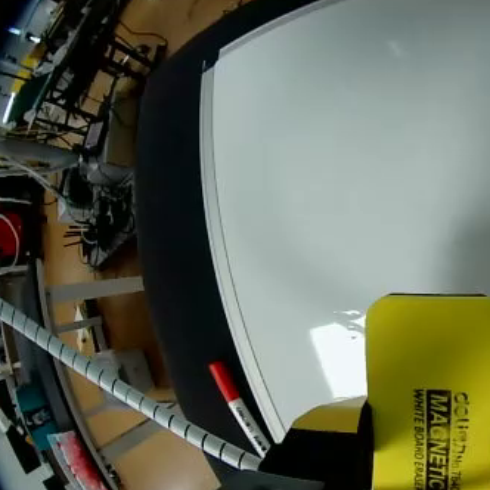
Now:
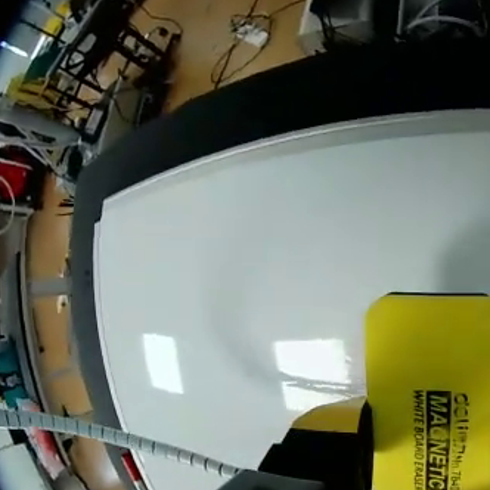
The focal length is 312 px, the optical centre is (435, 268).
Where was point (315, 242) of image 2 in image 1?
out of view
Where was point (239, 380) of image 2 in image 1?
[468, 98]
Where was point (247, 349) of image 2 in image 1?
[474, 71]
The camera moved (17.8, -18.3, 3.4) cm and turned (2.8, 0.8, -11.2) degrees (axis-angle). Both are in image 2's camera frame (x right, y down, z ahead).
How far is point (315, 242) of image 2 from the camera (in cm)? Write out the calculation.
Match in image 1: out of view, so can't triangulate
Estimated depth ≈ 17.3 cm
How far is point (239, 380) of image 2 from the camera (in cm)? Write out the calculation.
Match in image 1: (468, 98)
Lens distortion: too large to triangulate
Estimated depth ≈ 17.3 cm
